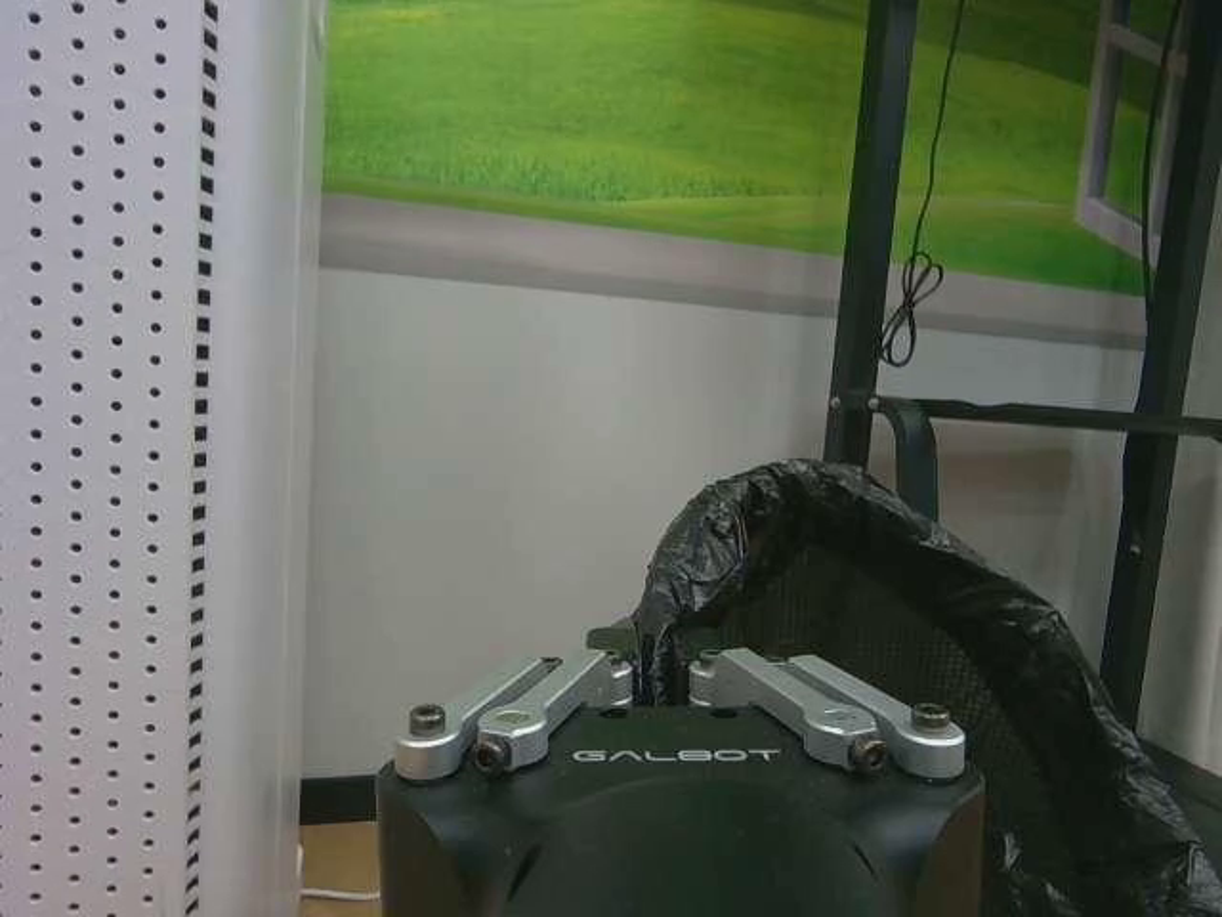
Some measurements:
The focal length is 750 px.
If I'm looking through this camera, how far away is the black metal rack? Somewhere near 86.9 centimeters.
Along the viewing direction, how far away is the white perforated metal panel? I'd estimate 35.7 centimeters.
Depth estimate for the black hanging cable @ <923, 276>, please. That's 94.9 centimeters.
